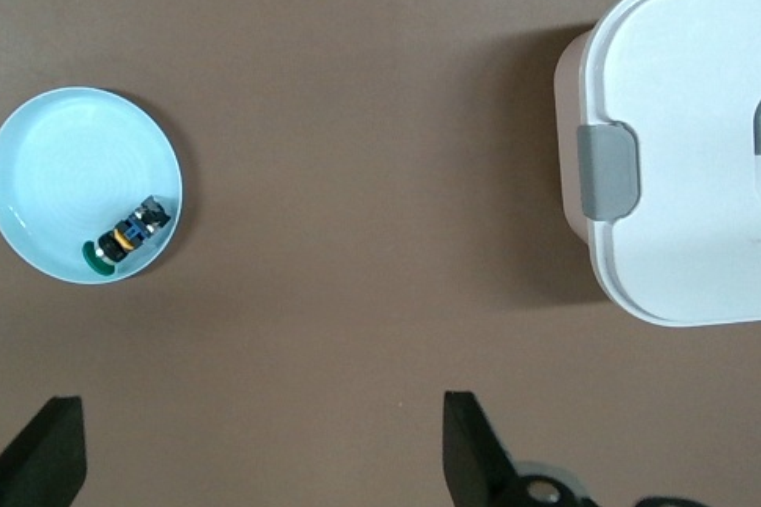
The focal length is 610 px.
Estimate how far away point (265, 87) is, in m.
0.55
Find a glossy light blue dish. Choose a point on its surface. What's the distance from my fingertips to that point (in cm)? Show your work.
Where the fingertips would meet: pixel (268, 404), depth: about 16.4 cm
Glossy light blue dish: pixel (79, 156), depth: about 57.0 cm
Ahead = object depth - fingertip depth = 57.0 - 16.4 = 40.6 cm
Right of the fingertips: about -20.3 cm
Down from the fingertips: about -8.0 cm
Distance = sqrt(ahead^2 + right^2 + down^2) = sqrt(40.6^2 + (-20.3)^2 + (-8.0)^2) = 46.1 cm
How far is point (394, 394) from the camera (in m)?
0.59
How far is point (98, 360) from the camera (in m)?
0.60
